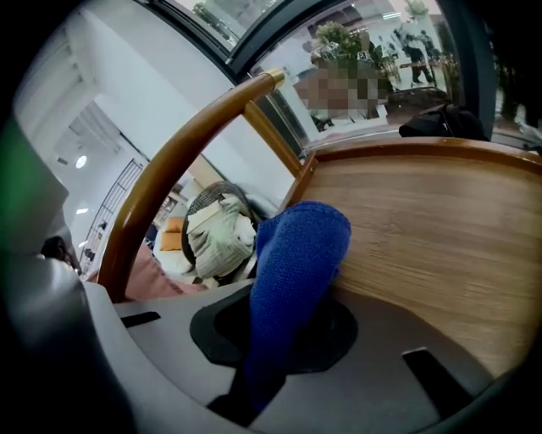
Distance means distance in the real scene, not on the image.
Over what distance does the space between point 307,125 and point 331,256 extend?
1042 mm

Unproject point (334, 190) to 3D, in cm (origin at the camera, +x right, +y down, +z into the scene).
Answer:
(6.3, -2.8, 12.8)

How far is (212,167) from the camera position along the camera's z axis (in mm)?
775

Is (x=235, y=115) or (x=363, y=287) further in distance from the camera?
(x=235, y=115)

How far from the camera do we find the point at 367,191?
10.3 centimetres

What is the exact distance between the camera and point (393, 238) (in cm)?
7.2

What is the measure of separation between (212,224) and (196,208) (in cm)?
27.9

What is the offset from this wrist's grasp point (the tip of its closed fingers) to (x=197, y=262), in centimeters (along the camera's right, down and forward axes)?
(-40.5, 18.9, 48.1)

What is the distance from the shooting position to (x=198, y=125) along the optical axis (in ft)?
0.27

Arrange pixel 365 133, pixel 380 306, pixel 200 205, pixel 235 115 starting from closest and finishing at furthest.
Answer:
1. pixel 380 306
2. pixel 235 115
3. pixel 365 133
4. pixel 200 205

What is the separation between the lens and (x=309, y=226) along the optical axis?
0.06m

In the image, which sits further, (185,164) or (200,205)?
(200,205)

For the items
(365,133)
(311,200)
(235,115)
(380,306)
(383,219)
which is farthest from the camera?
(365,133)

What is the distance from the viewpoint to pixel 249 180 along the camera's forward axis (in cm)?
69.0

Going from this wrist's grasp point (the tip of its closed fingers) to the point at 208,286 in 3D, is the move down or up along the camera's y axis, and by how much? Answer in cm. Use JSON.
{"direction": "down", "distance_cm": 44.6}

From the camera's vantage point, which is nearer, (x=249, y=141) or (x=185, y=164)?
(x=185, y=164)

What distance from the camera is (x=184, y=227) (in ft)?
2.42

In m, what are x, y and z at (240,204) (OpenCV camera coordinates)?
(-0.224, -0.071, 0.773)

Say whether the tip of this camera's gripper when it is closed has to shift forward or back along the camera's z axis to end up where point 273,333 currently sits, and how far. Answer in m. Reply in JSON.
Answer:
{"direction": "back", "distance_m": 0.050}

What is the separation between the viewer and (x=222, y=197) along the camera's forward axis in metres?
0.78

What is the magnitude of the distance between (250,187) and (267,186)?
16.1cm

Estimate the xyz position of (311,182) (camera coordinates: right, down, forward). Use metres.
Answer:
(0.045, -0.043, 0.157)

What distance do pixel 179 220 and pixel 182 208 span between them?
0.842ft

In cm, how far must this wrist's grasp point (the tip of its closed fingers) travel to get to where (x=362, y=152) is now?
16.2

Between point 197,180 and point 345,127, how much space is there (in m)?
1.43

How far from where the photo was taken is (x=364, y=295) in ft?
0.22

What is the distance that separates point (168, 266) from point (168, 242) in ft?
0.73
